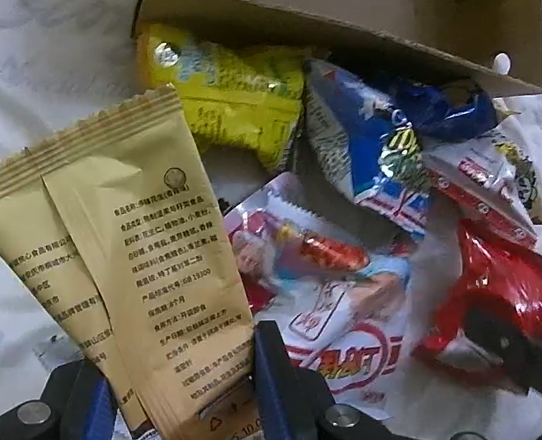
Can you tell how far the surface at 202,81 is from the camera (centimetres)?
Answer:
roughly 20.8 centimetres
Can you tell how far the surface at 77,193 is from the camera (centimetres)?
Answer:
roughly 9.1 centimetres
Can you tell how far the surface at 148,419 is from the camera (centimetres)?
Answer:
roughly 9.6 centimetres
Can you tell how far the surface at 315,2 is from the camera (centimetres)?
Answer:
roughly 29.3 centimetres
Can you tell how far the surface at 538,120 is from the camera (centimetres)?
Answer:
roughly 36.9 centimetres
Can you tell how far the surface at 410,234 is from the camera (centimetres)?
Answer:
roughly 25.8 centimetres
What's the camera's distance to the surface at 154,237 (centimetres)?
Answer:
roughly 9.9 centimetres
